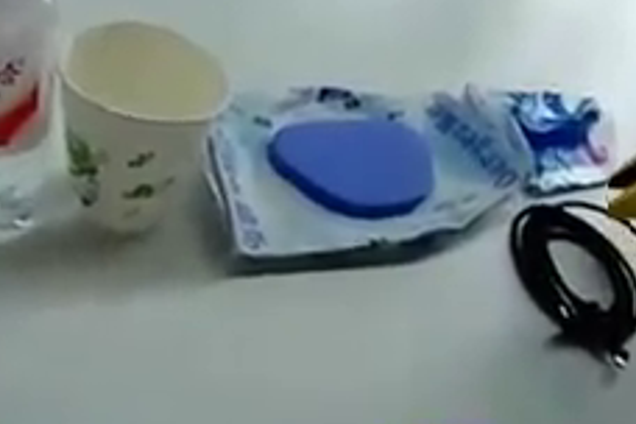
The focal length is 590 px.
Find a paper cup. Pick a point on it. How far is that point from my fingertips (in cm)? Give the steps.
Where the fingertips would meet: at (234, 419), depth ≈ 12.4 cm
Paper cup: at (146, 90), depth ≈ 27.1 cm
Ahead = object depth - fingertip depth = 27.1 - 12.4 = 14.7 cm
Right of the fingertips ≈ -4.4 cm
Down from the fingertips ≈ -9.8 cm
Distance = sqrt(ahead^2 + right^2 + down^2) = sqrt(14.7^2 + (-4.4)^2 + (-9.8)^2) = 18.2 cm
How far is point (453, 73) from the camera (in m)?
0.47
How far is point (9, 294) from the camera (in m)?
0.24
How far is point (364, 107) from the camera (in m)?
0.39
